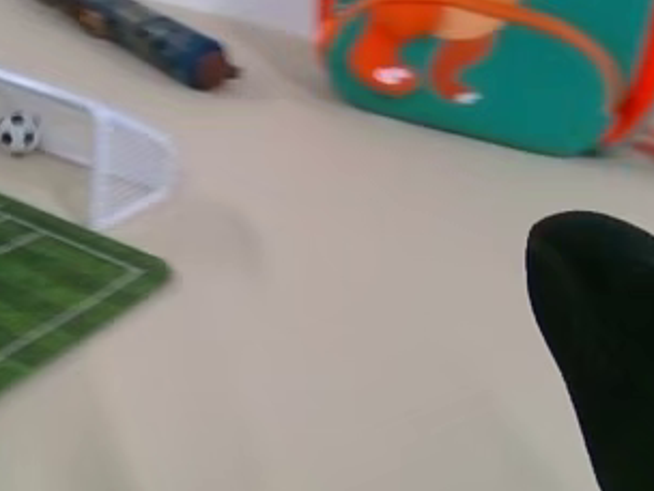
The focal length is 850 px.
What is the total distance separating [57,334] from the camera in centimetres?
28.4

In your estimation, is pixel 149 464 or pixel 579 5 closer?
pixel 149 464

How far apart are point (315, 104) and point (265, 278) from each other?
0.969 feet

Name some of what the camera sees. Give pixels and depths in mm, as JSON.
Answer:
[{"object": "soccer ball", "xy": [20, 134], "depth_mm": 425}]

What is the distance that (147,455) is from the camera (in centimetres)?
24.3

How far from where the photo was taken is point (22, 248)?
333 millimetres

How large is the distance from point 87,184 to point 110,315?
0.124 m

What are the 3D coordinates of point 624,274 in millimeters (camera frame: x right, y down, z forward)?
(28, 3, 88)

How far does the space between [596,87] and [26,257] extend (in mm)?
415

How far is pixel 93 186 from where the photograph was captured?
0.352 m

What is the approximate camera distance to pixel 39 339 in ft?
0.915

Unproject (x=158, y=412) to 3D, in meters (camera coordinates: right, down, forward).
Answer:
(-0.053, 0.051, 0.262)

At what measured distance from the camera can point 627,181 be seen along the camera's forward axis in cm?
60.6

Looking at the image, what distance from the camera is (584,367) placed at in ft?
0.316

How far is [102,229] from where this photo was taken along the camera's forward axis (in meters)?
0.365

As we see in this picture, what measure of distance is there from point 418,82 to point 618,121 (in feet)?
0.446

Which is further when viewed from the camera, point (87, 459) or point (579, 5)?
point (579, 5)
